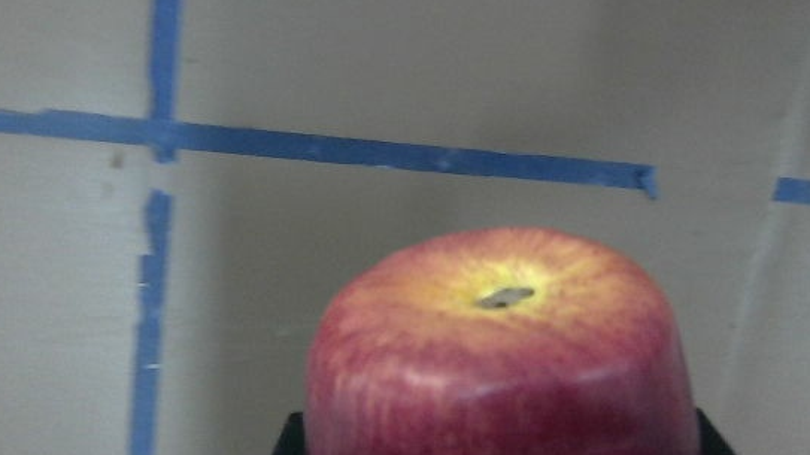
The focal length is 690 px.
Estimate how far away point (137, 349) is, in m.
0.27
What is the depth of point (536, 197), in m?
0.27
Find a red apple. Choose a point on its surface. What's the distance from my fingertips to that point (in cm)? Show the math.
Where the fingertips would meet: pixel (491, 435), depth ≈ 16.0 cm
Red apple: pixel (498, 382), depth ≈ 13.2 cm
Forward = object depth - fingertip depth = 13.2 - 16.0 = -2.8 cm
Right of the fingertips ≈ -0.1 cm
Down from the fingertips ≈ -2.0 cm
Distance = √(forward² + right² + down²) = √((-2.8)² + (-0.1)² + (-2.0)²) = 3.4 cm
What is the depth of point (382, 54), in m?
0.25
